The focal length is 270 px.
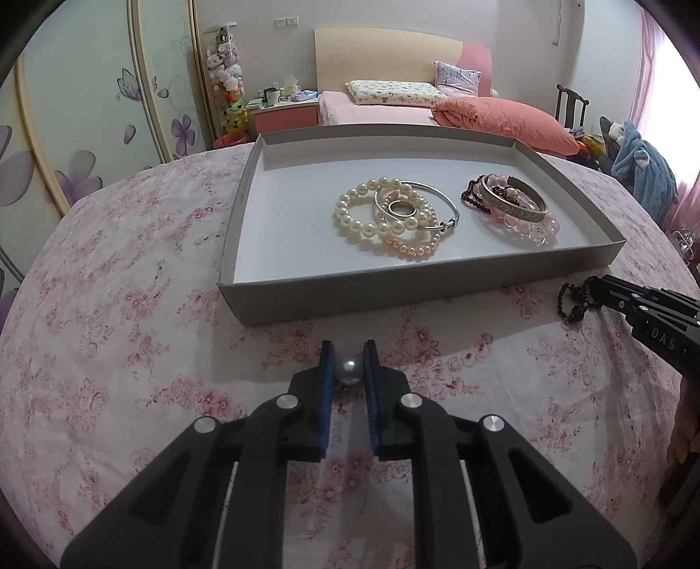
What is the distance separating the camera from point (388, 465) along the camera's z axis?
0.10 metres

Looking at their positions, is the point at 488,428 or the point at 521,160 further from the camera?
the point at 521,160

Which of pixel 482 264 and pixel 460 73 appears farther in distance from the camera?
pixel 460 73

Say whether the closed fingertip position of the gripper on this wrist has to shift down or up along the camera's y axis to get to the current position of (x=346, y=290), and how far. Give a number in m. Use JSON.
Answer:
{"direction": "up", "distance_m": 0.033}

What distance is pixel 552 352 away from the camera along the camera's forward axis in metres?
0.12

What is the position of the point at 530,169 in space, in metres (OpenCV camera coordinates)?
(0.229, -0.148, 0.260)

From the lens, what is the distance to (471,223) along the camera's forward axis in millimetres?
193

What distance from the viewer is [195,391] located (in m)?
0.11

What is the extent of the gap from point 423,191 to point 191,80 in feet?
6.68

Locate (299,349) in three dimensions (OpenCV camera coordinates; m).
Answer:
(-0.025, 0.032, 0.131)

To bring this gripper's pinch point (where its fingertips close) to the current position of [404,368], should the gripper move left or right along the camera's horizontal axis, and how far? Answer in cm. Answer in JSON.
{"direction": "right", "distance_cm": 2.7}

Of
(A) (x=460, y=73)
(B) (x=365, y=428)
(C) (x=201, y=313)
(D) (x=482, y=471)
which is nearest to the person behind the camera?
(D) (x=482, y=471)

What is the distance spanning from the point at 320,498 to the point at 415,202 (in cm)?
19.7

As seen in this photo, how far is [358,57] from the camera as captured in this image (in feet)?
4.74

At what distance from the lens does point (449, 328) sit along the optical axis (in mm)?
138

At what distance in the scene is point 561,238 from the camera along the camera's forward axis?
189mm

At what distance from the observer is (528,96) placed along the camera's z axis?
1713mm

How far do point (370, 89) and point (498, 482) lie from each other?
190.2cm

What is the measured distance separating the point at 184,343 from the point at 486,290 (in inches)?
7.17

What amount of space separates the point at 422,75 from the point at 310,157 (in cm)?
210.8

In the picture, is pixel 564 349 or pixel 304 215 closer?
pixel 564 349

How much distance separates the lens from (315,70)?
5.036ft

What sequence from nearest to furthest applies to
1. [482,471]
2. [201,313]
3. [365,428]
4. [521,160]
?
[482,471]
[365,428]
[201,313]
[521,160]

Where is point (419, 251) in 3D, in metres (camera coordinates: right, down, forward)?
(0.045, -0.022, 0.167)

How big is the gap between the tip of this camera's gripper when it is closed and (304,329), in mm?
27

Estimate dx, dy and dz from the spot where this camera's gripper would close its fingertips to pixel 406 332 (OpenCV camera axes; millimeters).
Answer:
(30, -10, 7)

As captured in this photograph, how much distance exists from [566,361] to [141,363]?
0.839 feet
